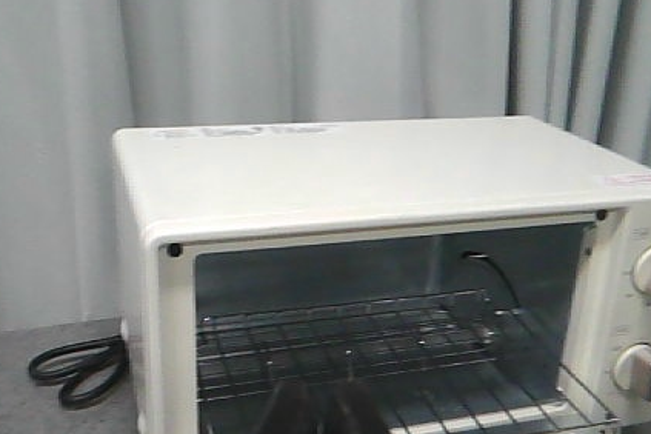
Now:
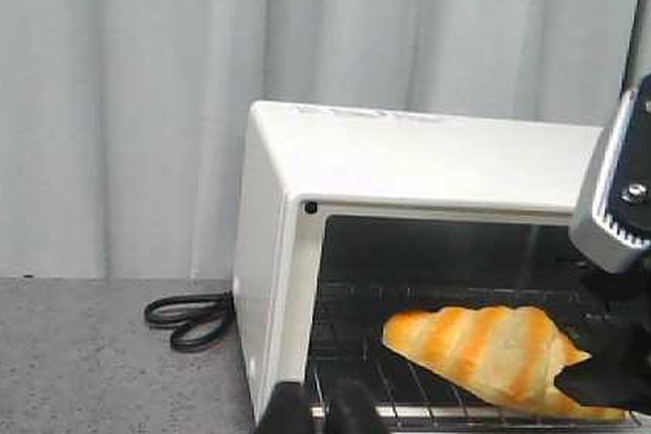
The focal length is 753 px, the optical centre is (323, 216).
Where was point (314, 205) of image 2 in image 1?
[178, 247]
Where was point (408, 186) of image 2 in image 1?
[285, 210]
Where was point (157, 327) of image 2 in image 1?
[44, 383]
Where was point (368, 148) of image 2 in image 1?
[244, 169]
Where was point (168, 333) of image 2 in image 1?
[57, 388]
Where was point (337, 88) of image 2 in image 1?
[217, 101]
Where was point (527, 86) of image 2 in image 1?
[415, 79]
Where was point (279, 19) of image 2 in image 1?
[144, 33]
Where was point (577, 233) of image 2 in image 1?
moved
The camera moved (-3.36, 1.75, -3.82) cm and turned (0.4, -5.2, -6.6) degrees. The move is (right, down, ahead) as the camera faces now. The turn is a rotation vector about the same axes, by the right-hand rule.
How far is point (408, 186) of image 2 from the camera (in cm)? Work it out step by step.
In image 1: (285, 210)
Lens distortion: small
Corrected for the turn = (285, 210) rotated by (-0.4, 5.2, 6.6) degrees = (354, 215)
Disparity in x = 354 - 408 = -54 px
Pixels from centre = 354 - 323 = 31 px
Depth = (focal length × move right - pixels from centre × move ahead) / disparity = (753 × (-3.36) - 31 × (-3.82)) / (-54) = (-2530.08 - (-118.42)) / (-54) = -2411.66 / (-54) = 44.7 cm
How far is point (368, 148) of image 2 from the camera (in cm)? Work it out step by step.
In image 1: (244, 169)
Lens distortion: small
Corrected for the turn = (244, 169) rotated by (-0.4, 5.2, 6.6) degrees = (318, 170)
Disparity in x = 318 - 368 = -50 px
Pixels from centre = 318 - 323 = -5 px
Depth = (focal length × move right - pixels from centre × move ahead) / disparity = (753 × (-3.36) - (-5) × (-3.82)) / (-50) = (-2530.08 - 19.1) / (-50) = -2549.18 / (-50) = 51.0 cm
